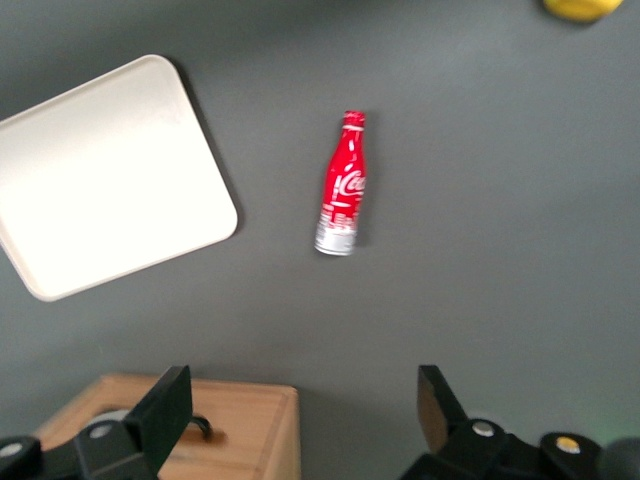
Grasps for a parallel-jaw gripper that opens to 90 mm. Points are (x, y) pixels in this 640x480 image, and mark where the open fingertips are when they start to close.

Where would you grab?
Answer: [[318, 179], [371, 187]]

